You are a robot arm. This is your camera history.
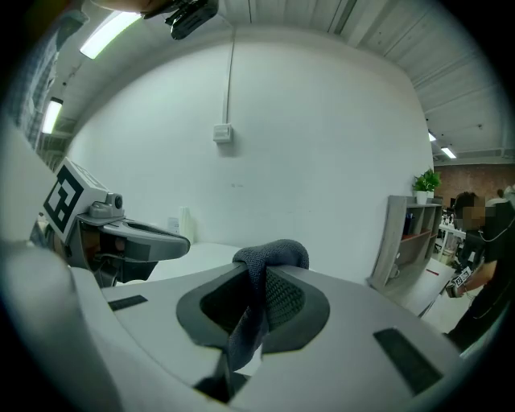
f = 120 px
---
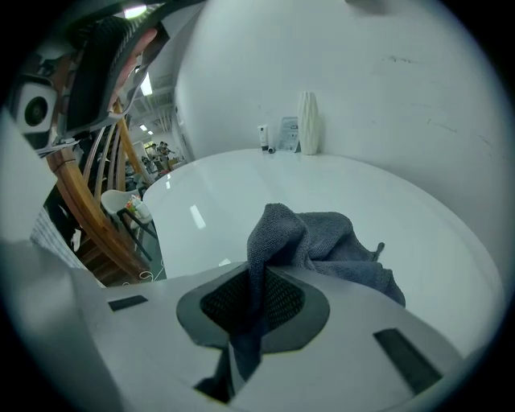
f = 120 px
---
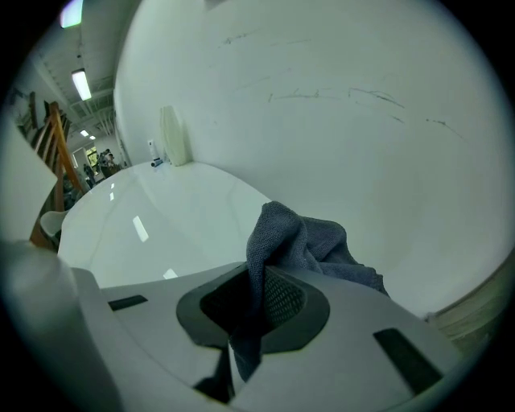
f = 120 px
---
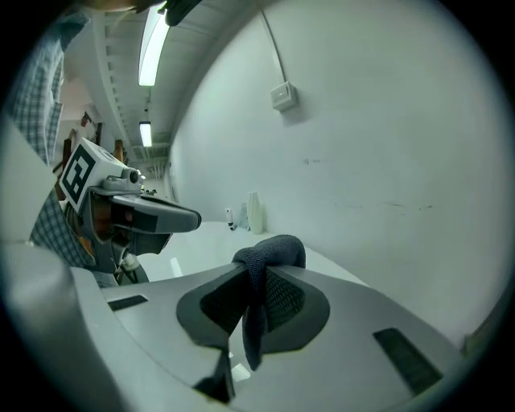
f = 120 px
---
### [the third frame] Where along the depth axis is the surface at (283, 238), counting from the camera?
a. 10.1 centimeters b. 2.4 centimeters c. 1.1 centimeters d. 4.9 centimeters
a

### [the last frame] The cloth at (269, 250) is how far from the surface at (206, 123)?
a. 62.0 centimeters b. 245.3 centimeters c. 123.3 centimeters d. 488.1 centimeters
c

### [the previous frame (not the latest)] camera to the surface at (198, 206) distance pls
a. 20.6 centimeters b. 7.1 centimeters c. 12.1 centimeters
a

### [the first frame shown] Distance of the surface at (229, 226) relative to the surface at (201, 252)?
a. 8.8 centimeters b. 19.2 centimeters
b

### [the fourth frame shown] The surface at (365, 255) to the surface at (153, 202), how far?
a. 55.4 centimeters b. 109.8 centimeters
a

